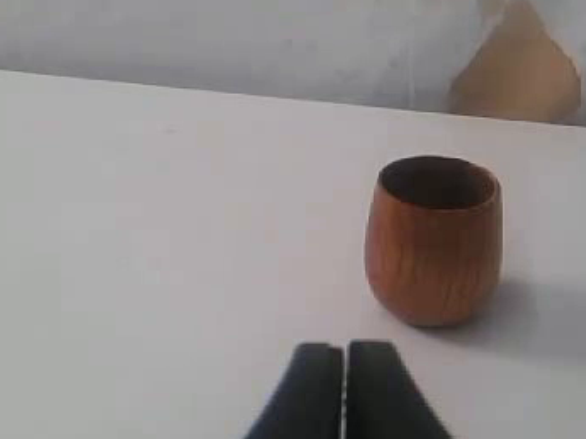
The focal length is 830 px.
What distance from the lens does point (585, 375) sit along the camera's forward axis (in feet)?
1.414

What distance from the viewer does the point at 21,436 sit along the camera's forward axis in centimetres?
39.3

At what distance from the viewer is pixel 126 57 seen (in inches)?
31.66

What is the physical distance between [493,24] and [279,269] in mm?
338

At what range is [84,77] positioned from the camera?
0.823 metres

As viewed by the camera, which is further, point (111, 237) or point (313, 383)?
point (111, 237)

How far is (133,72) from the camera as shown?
0.811 meters

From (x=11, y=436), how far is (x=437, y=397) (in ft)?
0.654

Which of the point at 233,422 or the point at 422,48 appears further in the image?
the point at 422,48

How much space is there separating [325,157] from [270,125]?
76 mm

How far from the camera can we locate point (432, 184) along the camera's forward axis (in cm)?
48.0

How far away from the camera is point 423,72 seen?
751mm

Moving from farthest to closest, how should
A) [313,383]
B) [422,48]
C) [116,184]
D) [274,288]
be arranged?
[422,48] > [116,184] > [274,288] > [313,383]

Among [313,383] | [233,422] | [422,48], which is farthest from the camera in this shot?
[422,48]

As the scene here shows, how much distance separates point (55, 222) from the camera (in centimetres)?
56.2

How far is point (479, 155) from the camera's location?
2.189 feet

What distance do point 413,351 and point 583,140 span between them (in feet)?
1.117

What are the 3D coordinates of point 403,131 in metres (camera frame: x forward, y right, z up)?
(0.711, 0.095, 0.075)

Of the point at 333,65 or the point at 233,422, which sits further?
the point at 333,65

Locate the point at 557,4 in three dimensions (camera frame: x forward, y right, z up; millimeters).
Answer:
(696, 226, 183)

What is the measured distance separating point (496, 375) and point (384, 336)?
0.063 metres

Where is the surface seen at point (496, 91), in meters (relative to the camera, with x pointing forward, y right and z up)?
(0.747, 0.185, 0.116)

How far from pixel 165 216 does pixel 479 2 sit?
0.338m
